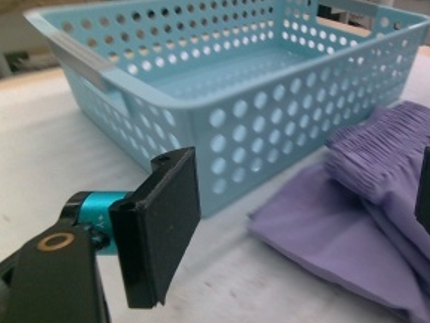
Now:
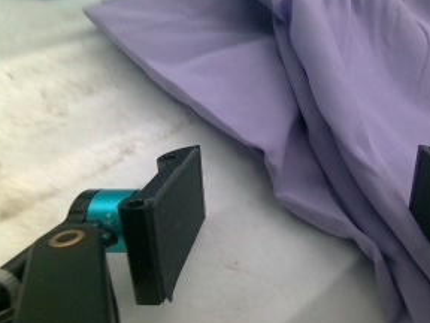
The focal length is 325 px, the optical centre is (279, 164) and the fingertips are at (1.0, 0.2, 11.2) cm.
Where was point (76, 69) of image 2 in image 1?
[246, 269]
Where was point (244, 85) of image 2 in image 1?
[370, 260]
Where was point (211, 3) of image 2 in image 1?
[315, 198]
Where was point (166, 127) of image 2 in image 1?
[322, 303]
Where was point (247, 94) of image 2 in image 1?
[375, 267]
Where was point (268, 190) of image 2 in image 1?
out of view
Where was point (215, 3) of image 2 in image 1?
[318, 197]
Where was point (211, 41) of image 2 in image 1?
[329, 227]
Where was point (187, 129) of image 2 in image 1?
[337, 301]
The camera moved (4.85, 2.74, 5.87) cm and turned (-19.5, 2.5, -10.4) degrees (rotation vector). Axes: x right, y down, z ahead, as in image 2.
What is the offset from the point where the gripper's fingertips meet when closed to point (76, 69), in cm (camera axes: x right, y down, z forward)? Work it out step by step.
In image 1: (246, 269)
Lens distortion: small
With the camera's turn undone = (246, 269) rotated by (19.5, -2.5, 10.4) degrees = (225, 147)
Shift in x = 225 - 76 = 149 px
Pixels from centre = 225 - 279 = -54 px
Depth = (focal length * move right - pixels from centre * move ahead) / shift = (325 * 4.85 - (-54) * 5.87) / 149 = (1576.25 - (-316.98)) / 149 = 1893.23 / 149 = 12.7 cm
Right of the camera = (x - centre x) * depth / focal length = (76 - 279) * 12.7 / 325 = -7.9 cm
Down from the camera = (y - centre y) * depth / focal length = (69 - 164) * 12.7 / 325 = -3.7 cm
From the fingertips = (right, down, depth) - fingertips = (-7.9, -3.7, 12.7) - (1.0, 0.2, 11.2) = (-8.9, -3.9, 1.5) cm
Is that point where the fingertips would close? no
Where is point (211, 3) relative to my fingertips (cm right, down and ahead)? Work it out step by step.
In image 1: (315, 198)
Lens distortion: small
With the camera's turn undone = (315, 198) rotated by (19.5, -2.5, 10.4) degrees = (305, 91)
Shift in x = 305 - 211 = 94 px
Pixels from centre = 305 - 279 = 26 px
Depth = (focal length * move right - pixels from centre * move ahead) / shift = (325 * 4.85 - 26 * 5.87) / 94 = (1576.25 - 152.62) / 94 = 1423.63 / 94 = 15.1 cm
Right of the camera = (x - centre x) * depth / focal length = (211 - 279) * 15.1 / 325 = -3.2 cm
Down from the camera = (y - centre y) * depth / focal length = (3 - 164) * 15.1 / 325 = -7.5 cm
From the fingertips = (right, down, depth) - fingertips = (-3.2, -7.5, 15.1) - (1.0, 0.2, 11.2) = (-4.2, -7.7, 3.9) cm
Is that point where the fingertips would close? no
